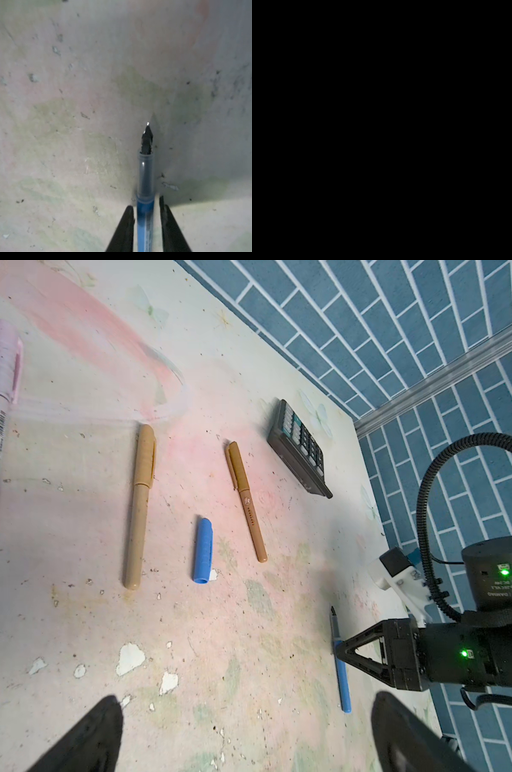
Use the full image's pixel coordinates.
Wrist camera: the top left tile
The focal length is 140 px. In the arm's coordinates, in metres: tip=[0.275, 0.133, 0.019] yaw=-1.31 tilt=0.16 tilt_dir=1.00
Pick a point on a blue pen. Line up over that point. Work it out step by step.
Blue pen: at (145, 174)
Where the gripper would land: (144, 213)
Gap right in the picture ≈ 0.001 m
Gap up in the picture ≈ 0.026 m
Picture right, in the arm's axes = (cos(yaw), sin(yaw)) = (cos(-1.31), sin(-1.31)) = (0.258, -0.966)
Picture up, in the arm's axes = (-sin(yaw), cos(yaw)) = (0.966, 0.258)
Move = gap right * picture right + gap up * picture up = 0.001 * (0.258, -0.966) + 0.026 * (0.966, 0.258) = (0.025, 0.006) m
Goal = tip + move = (0.275, 0.133) + (0.025, 0.006) = (0.300, 0.139) m
Length of the move = sqrt(0.025^2 + 0.006^2) = 0.026 m
Already lined up (within 0.02 m)? 0.026 >= 0.02, so no
